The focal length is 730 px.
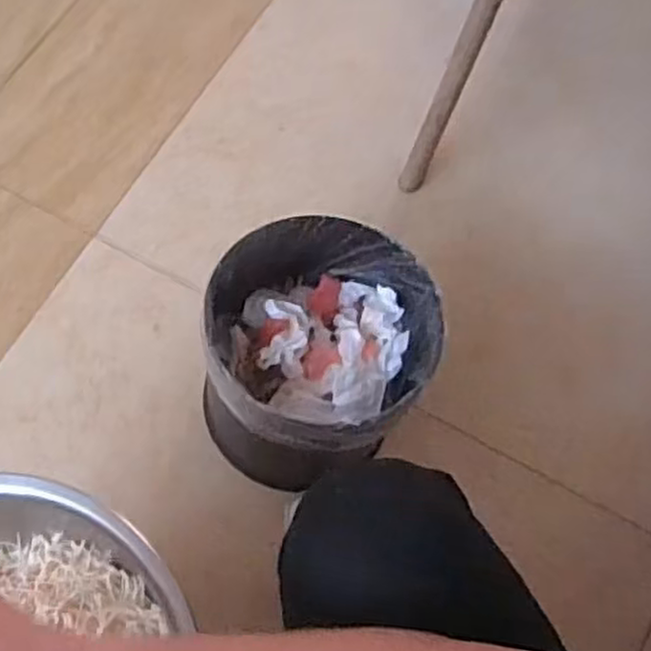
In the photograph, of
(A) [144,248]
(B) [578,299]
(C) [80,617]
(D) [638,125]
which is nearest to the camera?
(C) [80,617]

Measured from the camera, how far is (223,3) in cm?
121.8

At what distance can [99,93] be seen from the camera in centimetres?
109.2

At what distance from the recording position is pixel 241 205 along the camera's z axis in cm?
102.0

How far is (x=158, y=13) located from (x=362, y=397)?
0.798 m

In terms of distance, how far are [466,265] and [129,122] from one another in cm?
52.2

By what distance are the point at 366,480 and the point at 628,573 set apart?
51.3 cm

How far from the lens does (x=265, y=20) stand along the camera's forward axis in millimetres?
1209

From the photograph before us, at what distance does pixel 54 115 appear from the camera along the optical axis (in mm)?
1064

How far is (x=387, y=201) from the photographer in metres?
1.055

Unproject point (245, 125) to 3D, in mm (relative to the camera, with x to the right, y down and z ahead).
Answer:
(-127, -288, 1091)

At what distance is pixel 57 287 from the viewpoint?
0.937 metres

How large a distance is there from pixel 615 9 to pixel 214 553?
109.5cm

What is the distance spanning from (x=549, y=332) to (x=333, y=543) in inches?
25.37

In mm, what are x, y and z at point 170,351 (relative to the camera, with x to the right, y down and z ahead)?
(-202, 35, 918)

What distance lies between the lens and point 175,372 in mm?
908

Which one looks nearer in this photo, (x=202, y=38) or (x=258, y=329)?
(x=258, y=329)

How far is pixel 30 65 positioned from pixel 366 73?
517 mm

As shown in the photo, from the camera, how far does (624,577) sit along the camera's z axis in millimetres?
871

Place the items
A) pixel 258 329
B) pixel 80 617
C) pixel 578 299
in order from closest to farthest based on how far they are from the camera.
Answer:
pixel 80 617 < pixel 258 329 < pixel 578 299

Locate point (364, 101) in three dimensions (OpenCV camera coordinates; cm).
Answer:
(4.4, -32.7, 114.7)

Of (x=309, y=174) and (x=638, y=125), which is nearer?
(x=309, y=174)

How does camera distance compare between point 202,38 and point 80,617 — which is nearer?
point 80,617
